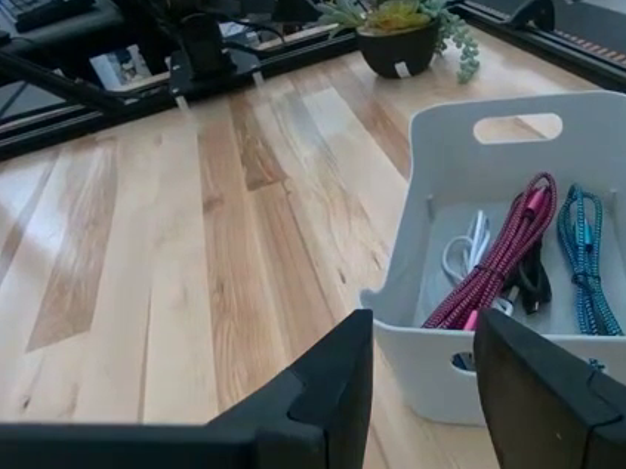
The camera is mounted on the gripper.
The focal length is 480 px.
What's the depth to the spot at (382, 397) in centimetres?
25.3
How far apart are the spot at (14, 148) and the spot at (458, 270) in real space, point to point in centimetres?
62.8
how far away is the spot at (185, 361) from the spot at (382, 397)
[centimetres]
13.2
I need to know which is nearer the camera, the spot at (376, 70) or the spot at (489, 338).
spot at (489, 338)
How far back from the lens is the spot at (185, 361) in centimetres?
31.5
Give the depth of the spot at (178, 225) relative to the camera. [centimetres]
44.6
